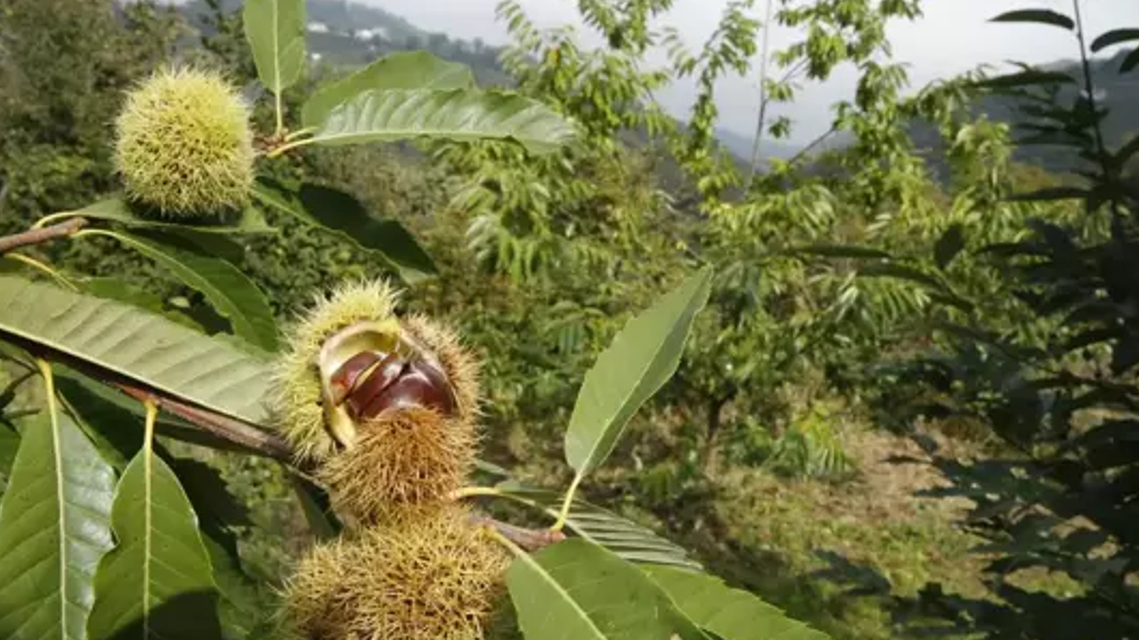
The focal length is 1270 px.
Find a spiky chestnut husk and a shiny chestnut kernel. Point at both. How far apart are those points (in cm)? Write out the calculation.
Spiky chestnut husk: at (392, 411), depth ≈ 45.0 cm
Shiny chestnut kernel: at (390, 385), depth ≈ 46.1 cm
Difference in the image plane ≈ 0.9 cm
Depth difference = 46.1 - 45.0 = 1.1 cm
Straight-line distance = √(difference in the image plane² + depth difference²) = √(0.9² + 1.1²) = 1.4 cm
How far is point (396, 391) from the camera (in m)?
0.460
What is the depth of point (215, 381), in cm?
47.6
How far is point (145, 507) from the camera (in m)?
0.458
